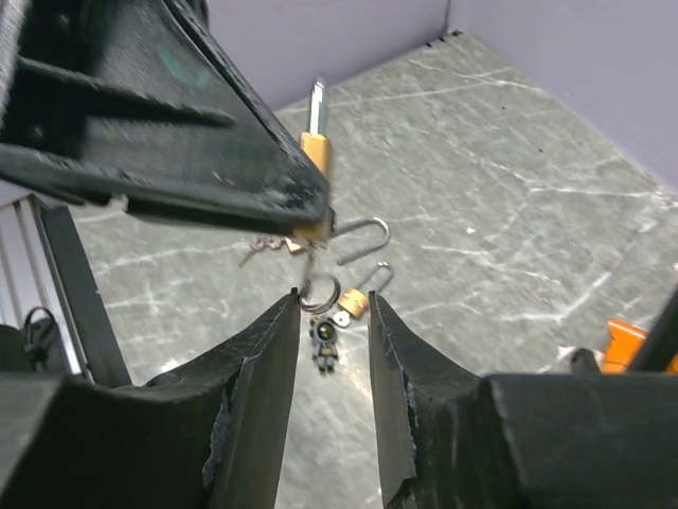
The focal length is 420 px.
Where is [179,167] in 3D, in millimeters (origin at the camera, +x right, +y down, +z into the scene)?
(-45, -23, 112)

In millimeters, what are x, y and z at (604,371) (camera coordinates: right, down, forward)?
(247, 114, 395)

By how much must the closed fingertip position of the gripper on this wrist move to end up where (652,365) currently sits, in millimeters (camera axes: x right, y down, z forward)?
(210, 57, 126)

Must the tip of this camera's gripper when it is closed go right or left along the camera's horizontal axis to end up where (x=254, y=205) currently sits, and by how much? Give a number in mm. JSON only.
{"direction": "left", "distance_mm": 20}

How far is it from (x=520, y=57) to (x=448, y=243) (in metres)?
0.375

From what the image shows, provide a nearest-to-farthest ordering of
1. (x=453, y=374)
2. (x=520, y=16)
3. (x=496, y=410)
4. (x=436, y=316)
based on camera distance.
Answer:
(x=496, y=410) → (x=453, y=374) → (x=436, y=316) → (x=520, y=16)

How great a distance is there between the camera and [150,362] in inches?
18.05

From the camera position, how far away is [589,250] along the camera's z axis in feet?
1.694

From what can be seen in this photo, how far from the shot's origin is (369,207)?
1.817ft

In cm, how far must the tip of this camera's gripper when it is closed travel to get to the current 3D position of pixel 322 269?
36.1

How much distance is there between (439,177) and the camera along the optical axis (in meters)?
0.577

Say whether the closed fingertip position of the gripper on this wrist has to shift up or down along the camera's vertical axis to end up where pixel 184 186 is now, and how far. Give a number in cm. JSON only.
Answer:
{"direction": "up", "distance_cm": 3.6}

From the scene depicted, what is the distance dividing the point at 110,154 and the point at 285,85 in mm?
605

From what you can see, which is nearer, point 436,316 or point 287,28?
point 436,316

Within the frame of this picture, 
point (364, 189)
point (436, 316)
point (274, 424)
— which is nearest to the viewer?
point (274, 424)

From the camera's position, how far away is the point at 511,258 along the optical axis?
20.20 inches

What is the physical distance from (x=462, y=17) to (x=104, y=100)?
777 millimetres

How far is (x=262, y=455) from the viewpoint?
0.090 metres

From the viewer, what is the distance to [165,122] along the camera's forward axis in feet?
0.370

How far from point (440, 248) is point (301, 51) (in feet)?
1.224

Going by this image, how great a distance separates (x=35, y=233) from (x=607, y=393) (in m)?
0.667

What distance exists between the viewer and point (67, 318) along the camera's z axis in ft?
1.595

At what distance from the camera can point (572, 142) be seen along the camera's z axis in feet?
1.985

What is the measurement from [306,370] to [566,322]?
0.298 metres

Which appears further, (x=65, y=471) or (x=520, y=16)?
(x=520, y=16)

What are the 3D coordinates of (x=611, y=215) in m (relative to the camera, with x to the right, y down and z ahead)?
(0.347, -0.048, 0.541)

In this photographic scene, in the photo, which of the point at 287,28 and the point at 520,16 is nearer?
the point at 287,28
